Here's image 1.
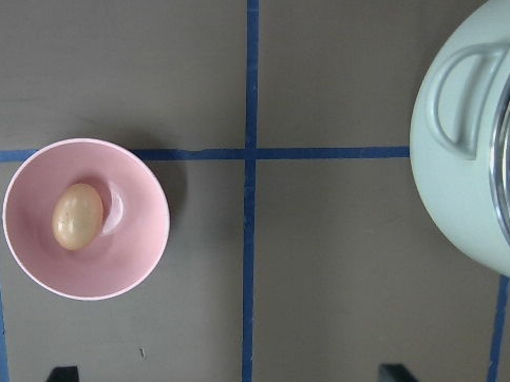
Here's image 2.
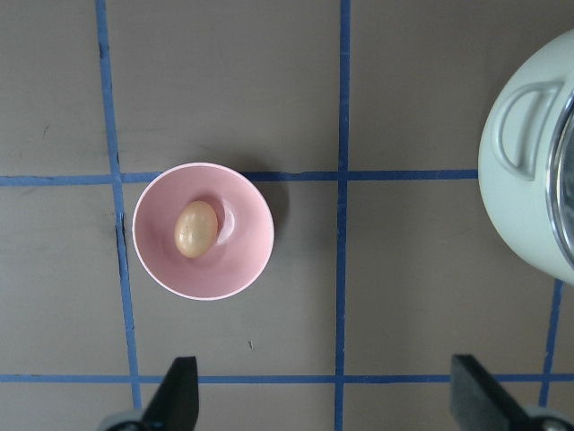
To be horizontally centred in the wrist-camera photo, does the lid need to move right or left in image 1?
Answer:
left
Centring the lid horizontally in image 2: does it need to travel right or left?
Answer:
left
